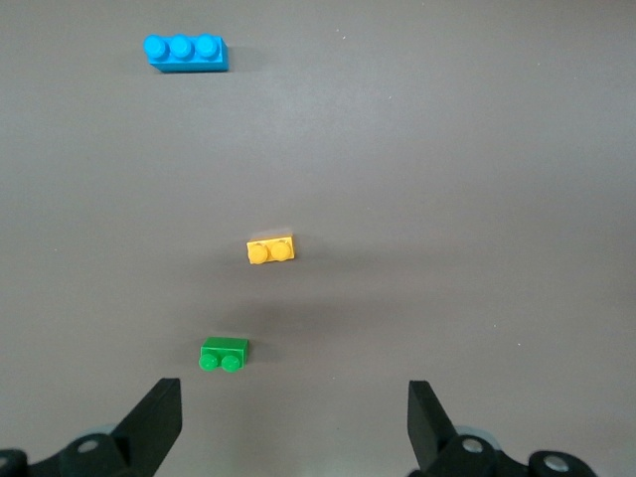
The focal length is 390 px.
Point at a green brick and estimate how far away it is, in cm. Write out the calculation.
Location: (226, 353)
Edge pixels: (201, 353), (247, 355)
Apparent size = sqrt((247 - 201)**2 + (355 - 353)**2) = 46 px
Actual size ~ 6.5 cm
Distance = focal length * actual size / apparent size = 390 * 6.5 / 46 = 55.1 cm
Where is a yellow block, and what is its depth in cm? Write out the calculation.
Location: (276, 248)
Edge pixels: (247, 253), (293, 247)
Apparent size = sqrt((293 - 247)**2 + (253 - 247)**2) = 46 px
Actual size ~ 6.3 cm
Distance = focal length * actual size / apparent size = 390 * 6.3 / 46 = 53.4 cm
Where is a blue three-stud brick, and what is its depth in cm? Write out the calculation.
Location: (180, 54)
Edge pixels: (146, 53), (227, 53)
Apparent size = 227 - 146 = 81 px
Actual size ~ 9.8 cm
Distance = focal length * actual size / apparent size = 390 * 9.8 / 81 = 47.2 cm
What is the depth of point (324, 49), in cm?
52.6
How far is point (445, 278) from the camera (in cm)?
59.0
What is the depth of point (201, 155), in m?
0.546
